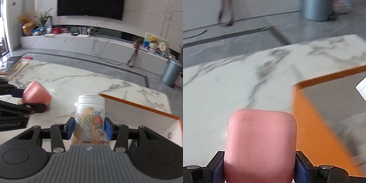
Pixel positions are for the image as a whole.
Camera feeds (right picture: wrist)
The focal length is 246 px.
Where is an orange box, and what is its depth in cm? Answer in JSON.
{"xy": [326, 139], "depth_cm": 27.4}
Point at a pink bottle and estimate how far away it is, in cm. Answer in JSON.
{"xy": [261, 152], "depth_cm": 12.9}
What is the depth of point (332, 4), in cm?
168.4
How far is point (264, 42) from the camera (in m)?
1.488
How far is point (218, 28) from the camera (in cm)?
165.5
